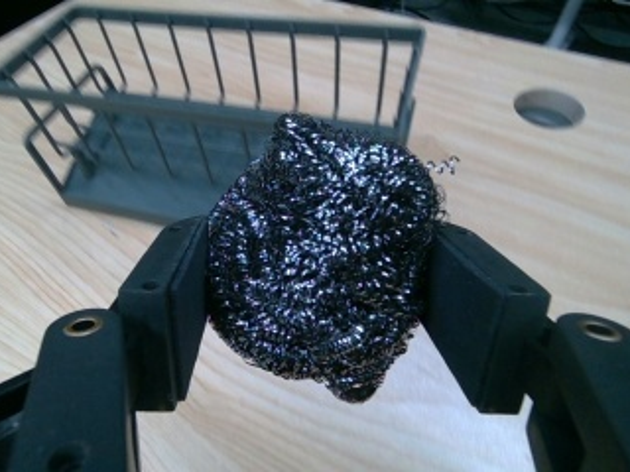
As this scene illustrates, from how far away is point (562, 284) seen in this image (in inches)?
9.97

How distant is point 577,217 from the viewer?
282 mm

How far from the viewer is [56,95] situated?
212mm

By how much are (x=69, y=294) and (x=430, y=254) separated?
24.3 cm

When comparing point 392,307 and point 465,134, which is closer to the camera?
point 392,307

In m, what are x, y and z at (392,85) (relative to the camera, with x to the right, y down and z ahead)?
(0.066, -0.129, 0.374)

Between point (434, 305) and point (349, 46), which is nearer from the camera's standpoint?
point (434, 305)

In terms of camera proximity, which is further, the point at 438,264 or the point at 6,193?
the point at 6,193

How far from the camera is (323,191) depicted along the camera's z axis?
0.09m

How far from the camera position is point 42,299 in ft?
0.83

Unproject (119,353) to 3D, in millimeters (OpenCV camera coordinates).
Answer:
(-29, 17, 60)

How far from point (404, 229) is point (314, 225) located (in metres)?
0.02

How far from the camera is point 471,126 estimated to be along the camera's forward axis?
0.34 m

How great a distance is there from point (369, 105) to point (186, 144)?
15.7 centimetres

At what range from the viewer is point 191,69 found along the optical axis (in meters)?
0.40

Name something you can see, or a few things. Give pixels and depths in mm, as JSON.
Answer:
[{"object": "dark steel-wool scouring ball", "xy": [321, 252], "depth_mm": 88}, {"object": "basket", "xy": [205, 118], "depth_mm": 200}]

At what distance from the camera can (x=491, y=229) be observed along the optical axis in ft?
0.91

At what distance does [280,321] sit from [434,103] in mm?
313
